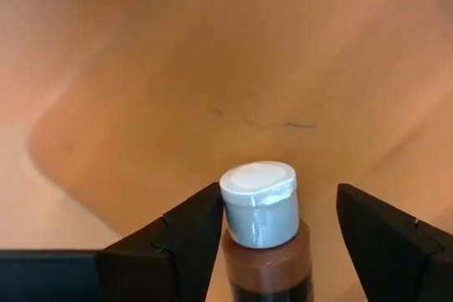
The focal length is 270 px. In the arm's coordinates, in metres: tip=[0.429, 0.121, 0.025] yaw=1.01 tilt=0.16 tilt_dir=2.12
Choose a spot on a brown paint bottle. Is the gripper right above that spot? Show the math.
Brown paint bottle: pixel (262, 252)
Spot straight below the gripper: (281, 200)
Offset right in the image ≈ -0.009 m
Offset up in the image ≈ -0.013 m
Image right, in the arm's axes = (cos(yaw), sin(yaw)) = (cos(1.01), sin(1.01)) = (0.532, 0.847)
Image up, in the arm's axes = (-sin(yaw), cos(yaw)) = (-0.847, 0.532)
Move = offset right × image right + offset up × image up = -0.009 × (0.532, 0.847) + (-0.013) × (-0.847, 0.532) = (0.006, -0.015) m
Target = tip + move = (0.429, 0.121) + (0.006, -0.015) = (0.435, 0.106) m
Distance to move = √(0.006² + (-0.015)²) = 0.016 m
Lined up (within 0.02 m)? 0.016 < 0.02, so yes
